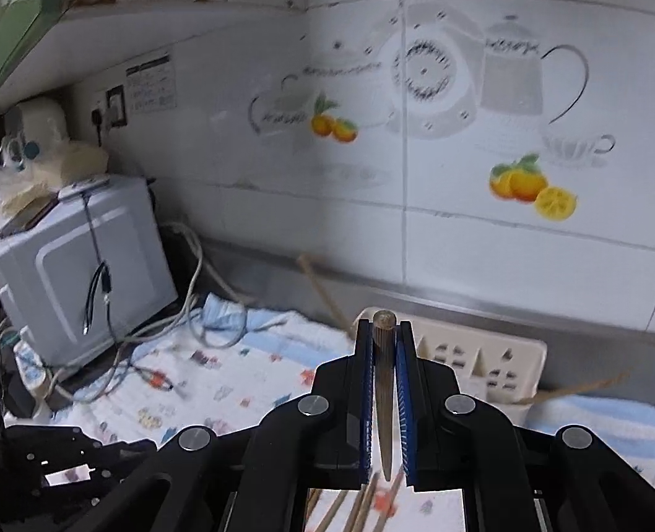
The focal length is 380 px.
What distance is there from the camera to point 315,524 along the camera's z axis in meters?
0.328

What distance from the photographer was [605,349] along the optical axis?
35.9 centimetres

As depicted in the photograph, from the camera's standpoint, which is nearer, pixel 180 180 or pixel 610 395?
pixel 610 395

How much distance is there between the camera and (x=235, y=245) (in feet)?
2.105

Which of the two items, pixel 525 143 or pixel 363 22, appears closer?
pixel 525 143

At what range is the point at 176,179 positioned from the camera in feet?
2.178

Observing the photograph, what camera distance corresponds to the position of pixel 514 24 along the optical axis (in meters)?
0.281

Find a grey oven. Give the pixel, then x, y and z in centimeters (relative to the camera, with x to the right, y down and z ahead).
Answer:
[77, 274], at (-39.5, 2.1, 50.7)

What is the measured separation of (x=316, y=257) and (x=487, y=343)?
0.285 meters

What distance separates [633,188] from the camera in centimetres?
28.9

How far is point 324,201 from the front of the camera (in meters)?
0.505

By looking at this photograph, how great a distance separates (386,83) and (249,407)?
1.426ft

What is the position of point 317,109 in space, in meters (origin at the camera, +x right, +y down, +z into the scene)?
(-0.016, -0.193, 0.444)

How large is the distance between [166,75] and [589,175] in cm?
64.8

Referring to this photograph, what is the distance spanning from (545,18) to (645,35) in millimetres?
105

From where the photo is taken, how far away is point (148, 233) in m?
0.612

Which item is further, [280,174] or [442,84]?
[280,174]

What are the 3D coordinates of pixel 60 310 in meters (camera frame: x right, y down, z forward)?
(-0.423, 0.077, 0.490)
